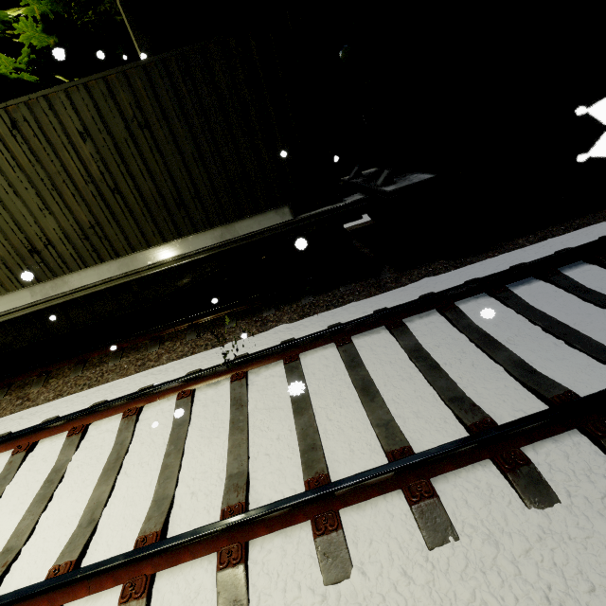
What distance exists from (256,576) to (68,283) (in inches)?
206

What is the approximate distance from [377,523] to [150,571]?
181cm

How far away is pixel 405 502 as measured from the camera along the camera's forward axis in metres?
2.37

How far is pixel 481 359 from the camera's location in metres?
3.43

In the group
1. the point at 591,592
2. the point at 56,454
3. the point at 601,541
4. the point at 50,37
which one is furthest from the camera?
the point at 50,37

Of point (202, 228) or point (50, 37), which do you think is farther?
point (50, 37)

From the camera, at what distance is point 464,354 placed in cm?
352

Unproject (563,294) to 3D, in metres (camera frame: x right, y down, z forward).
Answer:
(3.41, -0.12, 3.96)

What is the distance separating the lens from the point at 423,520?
2205 mm

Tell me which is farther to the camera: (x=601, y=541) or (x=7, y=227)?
(x=7, y=227)

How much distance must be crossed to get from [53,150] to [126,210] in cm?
118

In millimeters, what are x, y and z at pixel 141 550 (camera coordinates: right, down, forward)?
(-1255, 1925, 2355)

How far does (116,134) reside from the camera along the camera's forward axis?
448 centimetres

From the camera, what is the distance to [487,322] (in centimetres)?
389

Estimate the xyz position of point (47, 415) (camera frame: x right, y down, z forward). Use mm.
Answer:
(-4099, 1802, 4867)

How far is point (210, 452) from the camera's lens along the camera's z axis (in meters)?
3.31

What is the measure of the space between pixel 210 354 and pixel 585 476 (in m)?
4.76

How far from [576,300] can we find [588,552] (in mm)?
2983

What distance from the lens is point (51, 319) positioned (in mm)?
5117

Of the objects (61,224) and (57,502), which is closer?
(57,502)

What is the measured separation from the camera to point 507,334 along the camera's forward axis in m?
3.62

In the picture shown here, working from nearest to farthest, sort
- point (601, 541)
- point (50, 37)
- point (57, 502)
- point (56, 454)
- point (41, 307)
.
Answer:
1. point (601, 541)
2. point (57, 502)
3. point (56, 454)
4. point (41, 307)
5. point (50, 37)

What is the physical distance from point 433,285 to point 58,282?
6.38m
